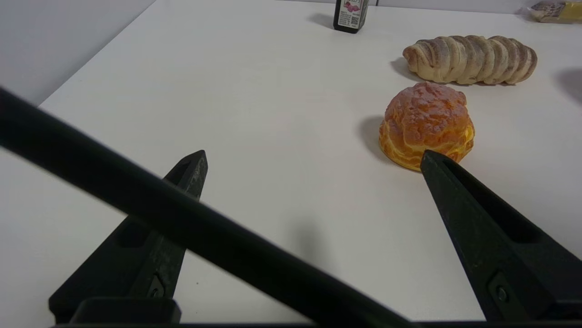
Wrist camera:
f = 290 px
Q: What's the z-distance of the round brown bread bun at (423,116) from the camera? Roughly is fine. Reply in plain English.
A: Looks like 21 cm.
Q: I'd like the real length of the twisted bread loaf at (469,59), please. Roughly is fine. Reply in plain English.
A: Looks like 14 cm.
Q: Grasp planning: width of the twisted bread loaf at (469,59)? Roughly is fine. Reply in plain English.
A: Maybe 6 cm.
